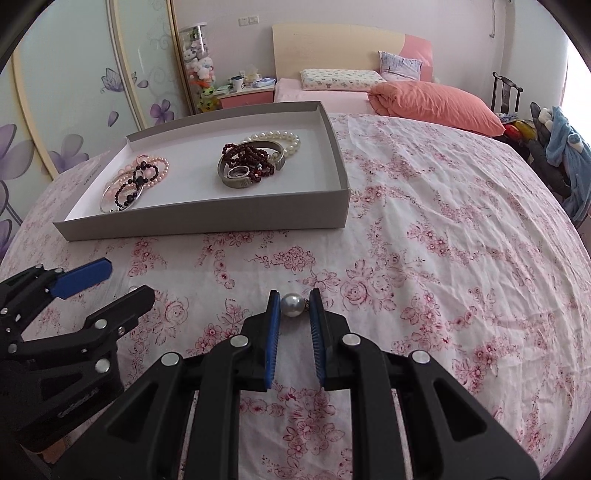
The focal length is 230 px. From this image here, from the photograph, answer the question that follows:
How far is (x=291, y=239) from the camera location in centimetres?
15.8

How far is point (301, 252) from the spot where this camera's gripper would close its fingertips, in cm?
3.5

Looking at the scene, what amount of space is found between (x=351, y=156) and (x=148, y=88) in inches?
68.85

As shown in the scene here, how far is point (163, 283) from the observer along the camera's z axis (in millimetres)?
139

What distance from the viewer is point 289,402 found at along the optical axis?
92mm

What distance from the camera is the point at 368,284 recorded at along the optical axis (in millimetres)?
132

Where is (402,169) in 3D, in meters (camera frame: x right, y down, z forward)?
(0.109, -0.072, 0.207)

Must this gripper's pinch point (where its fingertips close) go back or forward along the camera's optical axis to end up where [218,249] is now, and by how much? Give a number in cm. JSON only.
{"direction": "forward", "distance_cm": 2.7}

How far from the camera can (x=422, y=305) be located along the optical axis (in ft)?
0.388

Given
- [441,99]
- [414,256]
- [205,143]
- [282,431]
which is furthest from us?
[441,99]

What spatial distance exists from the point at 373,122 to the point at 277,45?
1.845 metres

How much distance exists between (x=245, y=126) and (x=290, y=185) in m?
0.154

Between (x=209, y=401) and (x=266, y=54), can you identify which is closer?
(x=209, y=401)

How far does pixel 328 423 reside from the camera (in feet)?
0.272

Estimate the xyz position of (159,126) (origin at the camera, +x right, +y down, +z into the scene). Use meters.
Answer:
(-0.214, -0.178, 0.278)

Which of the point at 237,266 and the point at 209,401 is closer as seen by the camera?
the point at 209,401

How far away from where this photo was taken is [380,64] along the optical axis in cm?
144.6

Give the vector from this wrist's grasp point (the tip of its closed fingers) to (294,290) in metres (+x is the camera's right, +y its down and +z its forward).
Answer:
(-0.001, -0.006, 0.004)

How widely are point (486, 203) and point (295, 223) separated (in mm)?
203

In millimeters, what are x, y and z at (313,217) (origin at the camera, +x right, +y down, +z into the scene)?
(12, -15, 150)

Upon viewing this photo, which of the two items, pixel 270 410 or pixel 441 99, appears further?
pixel 441 99

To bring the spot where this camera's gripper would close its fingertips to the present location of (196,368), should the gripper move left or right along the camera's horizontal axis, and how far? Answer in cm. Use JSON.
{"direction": "left", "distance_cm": 3.7}

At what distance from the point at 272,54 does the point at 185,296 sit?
215.8 centimetres

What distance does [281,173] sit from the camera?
20.7cm

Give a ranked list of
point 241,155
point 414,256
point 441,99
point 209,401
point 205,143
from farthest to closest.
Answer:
point 441,99 → point 205,143 → point 241,155 → point 414,256 → point 209,401

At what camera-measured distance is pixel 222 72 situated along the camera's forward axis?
5.239ft

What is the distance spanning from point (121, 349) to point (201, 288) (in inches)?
2.99
